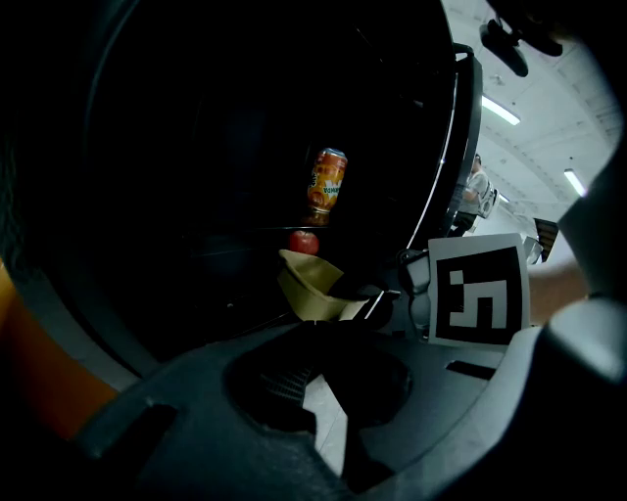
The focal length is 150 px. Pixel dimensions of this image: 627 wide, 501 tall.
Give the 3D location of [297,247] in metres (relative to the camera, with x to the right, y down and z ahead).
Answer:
(-0.038, -0.008, 0.351)

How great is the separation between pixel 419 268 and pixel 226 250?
383 millimetres

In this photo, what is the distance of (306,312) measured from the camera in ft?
0.597

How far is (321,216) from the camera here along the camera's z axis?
0.298 metres

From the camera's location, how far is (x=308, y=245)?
0.350 metres

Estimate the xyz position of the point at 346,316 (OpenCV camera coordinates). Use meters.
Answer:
(0.045, 0.091, 0.189)

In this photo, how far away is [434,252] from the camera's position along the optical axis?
103mm

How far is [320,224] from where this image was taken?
30.8 cm

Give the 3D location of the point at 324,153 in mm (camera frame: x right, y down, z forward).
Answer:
(21, -178, 242)

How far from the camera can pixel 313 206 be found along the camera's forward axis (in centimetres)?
28.7

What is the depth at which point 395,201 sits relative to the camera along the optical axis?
0.244 metres

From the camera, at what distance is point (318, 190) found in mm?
267

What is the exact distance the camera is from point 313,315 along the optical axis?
0.592 ft
